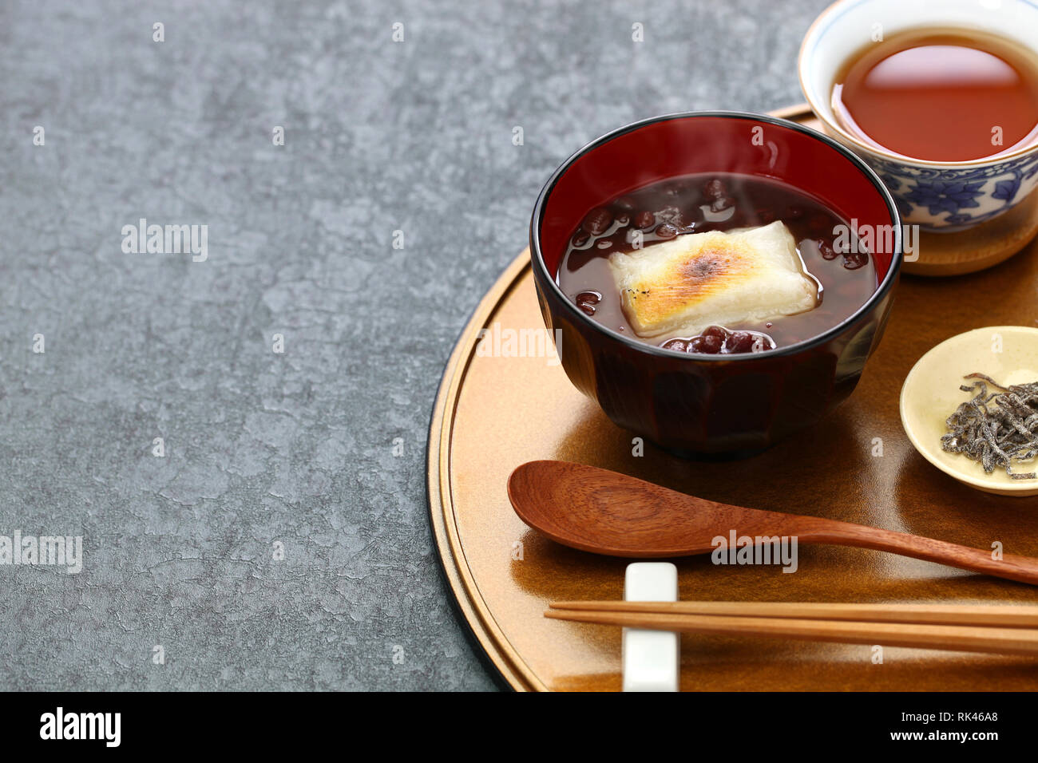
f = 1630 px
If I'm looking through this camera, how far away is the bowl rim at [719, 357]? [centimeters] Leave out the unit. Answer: 46.8
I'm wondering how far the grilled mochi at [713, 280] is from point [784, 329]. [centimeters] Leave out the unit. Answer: 2.7
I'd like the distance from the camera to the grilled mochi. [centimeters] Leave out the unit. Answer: 50.9
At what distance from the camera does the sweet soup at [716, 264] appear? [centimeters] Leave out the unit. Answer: 51.4
